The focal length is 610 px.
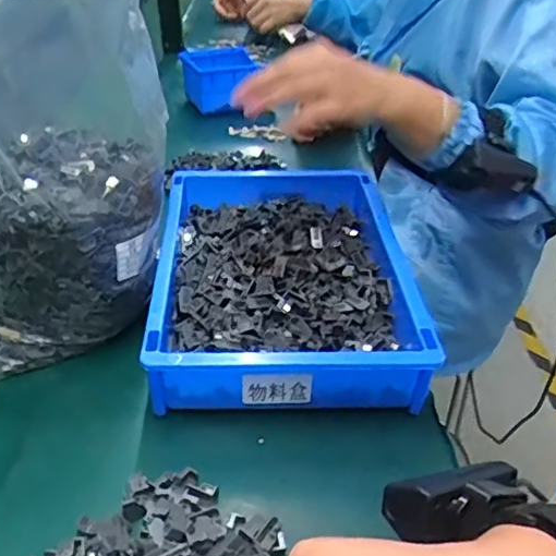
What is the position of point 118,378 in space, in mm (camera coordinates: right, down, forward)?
(-126, 80, 469)

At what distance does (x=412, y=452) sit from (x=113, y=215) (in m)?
0.278

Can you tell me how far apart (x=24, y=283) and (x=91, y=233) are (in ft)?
0.228

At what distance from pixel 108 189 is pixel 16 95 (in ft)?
0.454

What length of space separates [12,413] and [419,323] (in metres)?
0.315

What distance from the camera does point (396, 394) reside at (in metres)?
0.453

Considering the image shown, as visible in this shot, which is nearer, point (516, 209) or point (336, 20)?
point (516, 209)

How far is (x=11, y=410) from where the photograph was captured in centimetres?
45.5

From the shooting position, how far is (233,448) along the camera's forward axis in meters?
0.440

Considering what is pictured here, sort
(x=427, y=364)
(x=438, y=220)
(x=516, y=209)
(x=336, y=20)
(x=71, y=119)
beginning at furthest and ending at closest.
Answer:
(x=336, y=20), (x=438, y=220), (x=516, y=209), (x=71, y=119), (x=427, y=364)

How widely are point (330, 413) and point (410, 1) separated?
2.290ft

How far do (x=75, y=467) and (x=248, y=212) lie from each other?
0.320 m

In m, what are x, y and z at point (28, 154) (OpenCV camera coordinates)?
(-0.200, -0.099, 0.486)

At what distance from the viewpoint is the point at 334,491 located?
0.423 meters

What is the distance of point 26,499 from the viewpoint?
39.0cm

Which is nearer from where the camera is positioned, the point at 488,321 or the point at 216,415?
the point at 216,415

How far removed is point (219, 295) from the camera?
510 millimetres

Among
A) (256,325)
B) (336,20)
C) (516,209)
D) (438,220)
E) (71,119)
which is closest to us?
(256,325)

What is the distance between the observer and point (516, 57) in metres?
0.623

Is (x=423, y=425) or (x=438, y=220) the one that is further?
(x=438, y=220)

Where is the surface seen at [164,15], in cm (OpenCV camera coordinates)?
(-22.8, -51.6, 124.0)

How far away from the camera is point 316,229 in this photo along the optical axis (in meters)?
0.605

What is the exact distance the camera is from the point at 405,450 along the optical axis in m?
0.443
